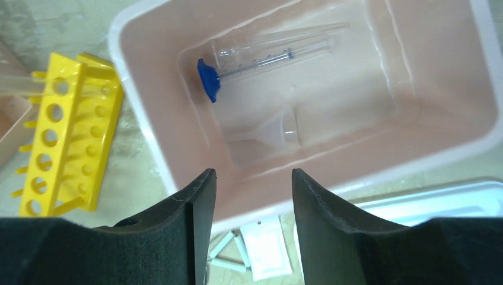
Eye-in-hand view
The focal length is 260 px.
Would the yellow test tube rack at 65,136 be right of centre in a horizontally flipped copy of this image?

Yes.

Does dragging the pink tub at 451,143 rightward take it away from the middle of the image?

Yes.

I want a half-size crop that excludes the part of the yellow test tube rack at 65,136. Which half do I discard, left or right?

Left.

